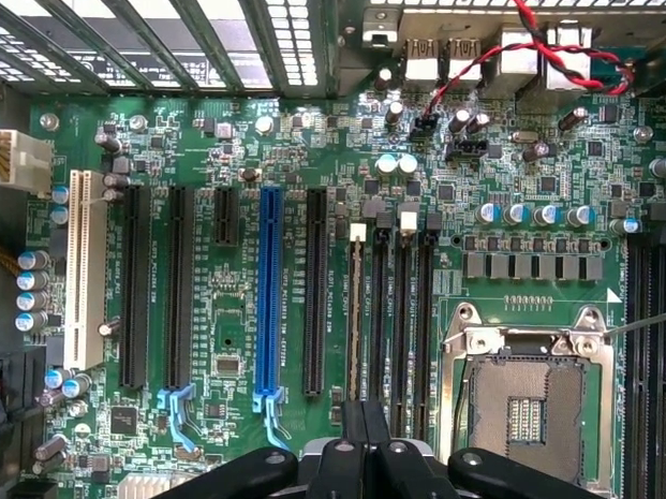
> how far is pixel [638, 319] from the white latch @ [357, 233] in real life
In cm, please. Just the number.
13.0
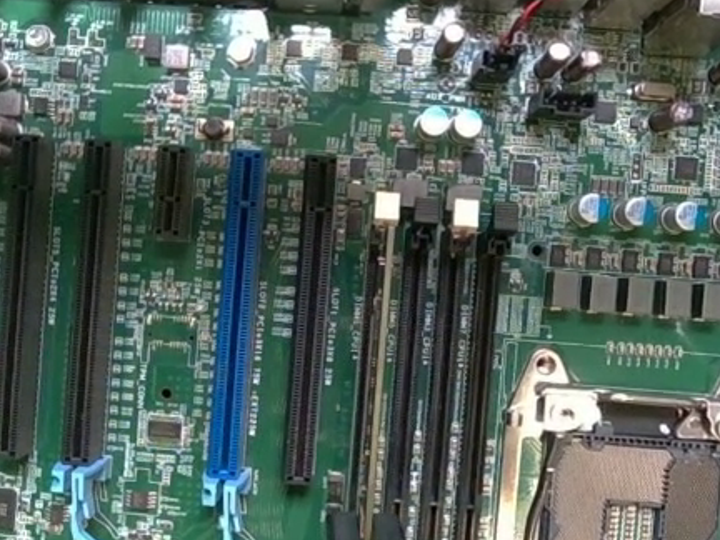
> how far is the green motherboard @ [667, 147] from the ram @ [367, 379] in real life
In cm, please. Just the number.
10.9
